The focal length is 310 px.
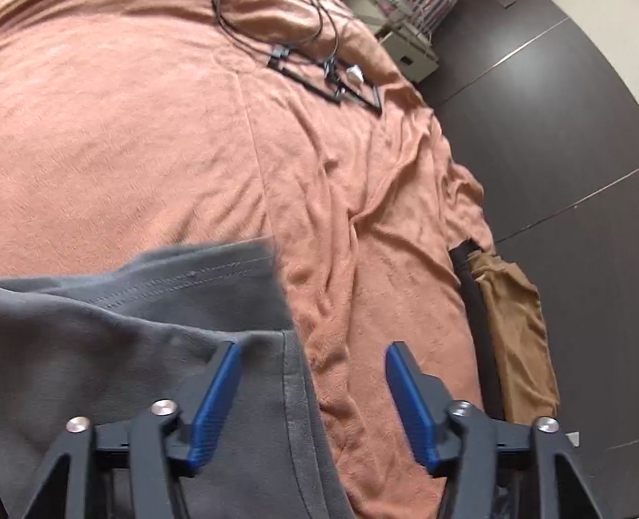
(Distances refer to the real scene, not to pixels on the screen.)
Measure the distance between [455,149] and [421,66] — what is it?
1.413 ft

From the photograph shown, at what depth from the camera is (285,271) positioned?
0.758 ft

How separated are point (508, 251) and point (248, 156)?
1291 millimetres

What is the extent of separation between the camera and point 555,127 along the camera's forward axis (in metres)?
0.919

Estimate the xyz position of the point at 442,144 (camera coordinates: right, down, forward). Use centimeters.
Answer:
(22.8, -21.2, 51.6)

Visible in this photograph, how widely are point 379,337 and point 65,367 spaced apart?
23.4 centimetres

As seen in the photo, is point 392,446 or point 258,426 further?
point 392,446

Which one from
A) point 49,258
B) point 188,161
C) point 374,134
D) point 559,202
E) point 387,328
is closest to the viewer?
point 49,258

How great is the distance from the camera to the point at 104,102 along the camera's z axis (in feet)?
0.618

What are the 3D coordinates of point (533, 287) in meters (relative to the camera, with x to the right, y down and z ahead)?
(0.402, 0.051, 0.481)

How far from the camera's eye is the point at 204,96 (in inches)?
10.05

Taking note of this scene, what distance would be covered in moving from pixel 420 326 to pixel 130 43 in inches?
16.82

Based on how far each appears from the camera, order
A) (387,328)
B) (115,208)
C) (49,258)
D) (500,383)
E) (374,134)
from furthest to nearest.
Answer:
1. (374,134)
2. (500,383)
3. (387,328)
4. (115,208)
5. (49,258)

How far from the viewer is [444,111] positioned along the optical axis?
1265 millimetres

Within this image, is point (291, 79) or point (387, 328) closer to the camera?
point (387, 328)

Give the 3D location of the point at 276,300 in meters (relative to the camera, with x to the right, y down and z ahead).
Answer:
(-0.027, 0.026, 0.192)

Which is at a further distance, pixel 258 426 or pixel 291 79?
pixel 291 79

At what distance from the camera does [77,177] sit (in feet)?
0.527

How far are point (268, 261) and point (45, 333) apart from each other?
0.141 m

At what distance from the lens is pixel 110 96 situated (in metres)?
0.193

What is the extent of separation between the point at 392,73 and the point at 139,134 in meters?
0.464

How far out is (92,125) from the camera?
0.581 feet

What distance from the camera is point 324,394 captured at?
0.199 metres
